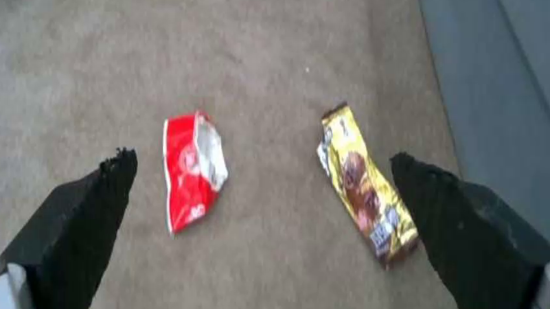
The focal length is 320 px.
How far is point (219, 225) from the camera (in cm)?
47.7
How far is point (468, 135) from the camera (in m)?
0.487
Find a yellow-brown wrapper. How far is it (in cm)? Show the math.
Location: (369, 188)
Opposite edges: (339, 197), (382, 173)
Size in the image = √((382 - 339)² + (197 - 173)²) = 49 px
Actual size ≈ 7.3 cm
Distance from the camera = focal length · actual size / size in the image = 320 · 7.3 / 49 = 47.7 cm
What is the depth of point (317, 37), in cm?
68.1
